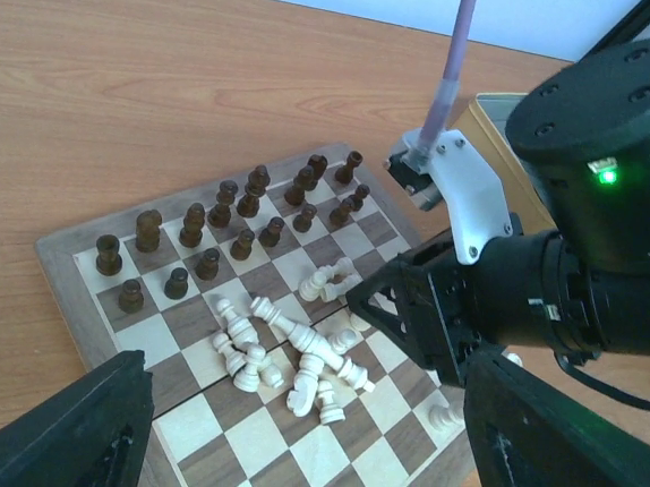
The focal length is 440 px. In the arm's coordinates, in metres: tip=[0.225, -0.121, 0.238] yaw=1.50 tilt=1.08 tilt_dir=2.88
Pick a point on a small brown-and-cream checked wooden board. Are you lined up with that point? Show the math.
Small brown-and-cream checked wooden board: at (220, 437)
Where the gripper would land if lowered vertically: (188, 471)
Error right in the image ≈ 0.016 m
Error up in the image ≈ 0.019 m
Image right, in the arm's axes = (cos(yaw), sin(yaw)) = (cos(1.50), sin(1.50)) = (0.071, 0.997)
Image up, in the arm's axes = (-sin(yaw), cos(yaw)) = (-0.997, 0.071)
Move = error right × image right + error up × image up = 0.016 × (0.071, 0.997) + 0.019 × (-0.997, 0.071) = (-0.018, 0.017) m
New position = tip + move = (0.225, -0.121) + (-0.018, 0.017) = (0.207, -0.104) m
Length of the move = √((-0.018)² + 0.017²) = 0.025 m
Lined up (within 0.02 m)? 0.025 ≥ 0.02, so no
